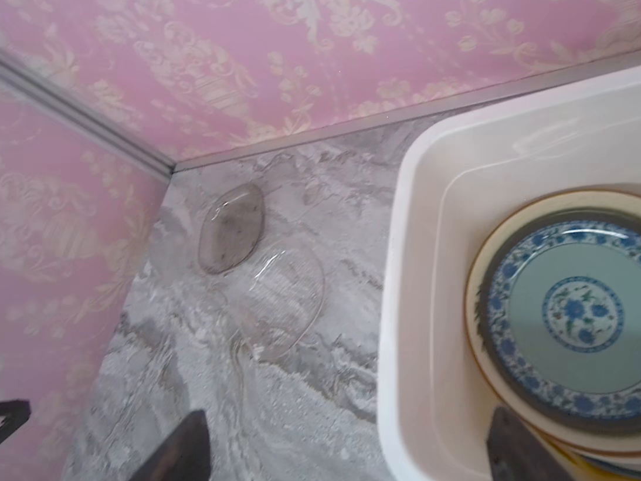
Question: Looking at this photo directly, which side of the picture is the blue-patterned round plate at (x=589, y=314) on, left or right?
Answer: right

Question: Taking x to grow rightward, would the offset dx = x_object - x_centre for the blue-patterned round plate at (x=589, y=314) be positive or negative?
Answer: positive

